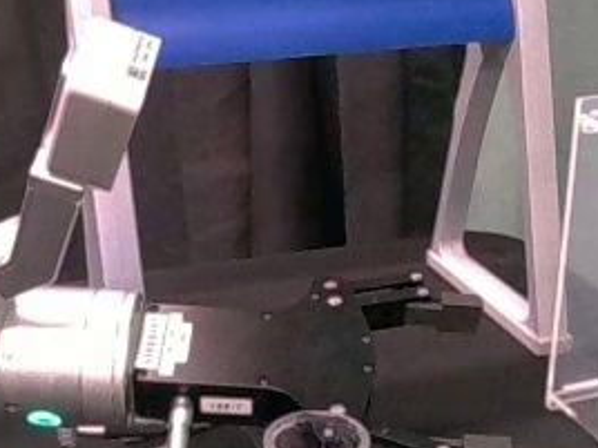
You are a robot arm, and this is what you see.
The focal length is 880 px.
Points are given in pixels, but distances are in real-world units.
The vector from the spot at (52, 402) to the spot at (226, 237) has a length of 33.2 in.
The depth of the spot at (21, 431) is 20.9 in.
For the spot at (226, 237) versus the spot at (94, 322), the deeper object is the spot at (226, 237).
